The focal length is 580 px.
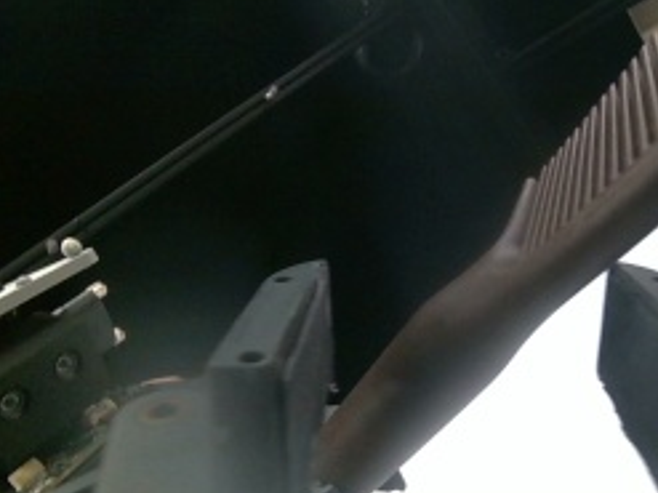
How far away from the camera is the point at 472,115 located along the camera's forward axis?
58.21 inches

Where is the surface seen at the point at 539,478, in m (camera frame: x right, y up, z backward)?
(0.106, -0.117, -0.275)

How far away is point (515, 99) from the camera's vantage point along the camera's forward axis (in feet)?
4.545

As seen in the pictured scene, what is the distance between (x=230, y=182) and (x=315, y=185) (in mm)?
197

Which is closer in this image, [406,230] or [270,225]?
[270,225]

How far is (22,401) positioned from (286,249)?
1.145 m

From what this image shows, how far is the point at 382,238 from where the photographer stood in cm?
142.4

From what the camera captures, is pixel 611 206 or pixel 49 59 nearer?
pixel 611 206

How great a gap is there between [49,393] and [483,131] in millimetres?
1426

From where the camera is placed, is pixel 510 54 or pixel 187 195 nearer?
pixel 187 195

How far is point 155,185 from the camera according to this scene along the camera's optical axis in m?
1.208

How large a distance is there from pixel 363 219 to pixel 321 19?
493 mm

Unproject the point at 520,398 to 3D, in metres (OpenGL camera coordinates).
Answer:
(0.119, -0.094, -0.343)

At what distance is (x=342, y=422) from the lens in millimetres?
127

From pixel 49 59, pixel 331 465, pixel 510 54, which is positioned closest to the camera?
pixel 331 465

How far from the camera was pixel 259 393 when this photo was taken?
7.1cm

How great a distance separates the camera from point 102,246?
118.4cm

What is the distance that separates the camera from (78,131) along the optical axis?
1218 mm

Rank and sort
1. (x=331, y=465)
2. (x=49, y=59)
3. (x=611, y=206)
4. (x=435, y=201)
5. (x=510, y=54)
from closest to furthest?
(x=611, y=206), (x=331, y=465), (x=49, y=59), (x=510, y=54), (x=435, y=201)

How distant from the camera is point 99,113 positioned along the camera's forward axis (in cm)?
123.4

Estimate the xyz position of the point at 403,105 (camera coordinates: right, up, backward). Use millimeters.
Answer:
(196, 362, -1490)

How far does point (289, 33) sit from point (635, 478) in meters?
1.332

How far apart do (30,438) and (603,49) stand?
51.00 inches
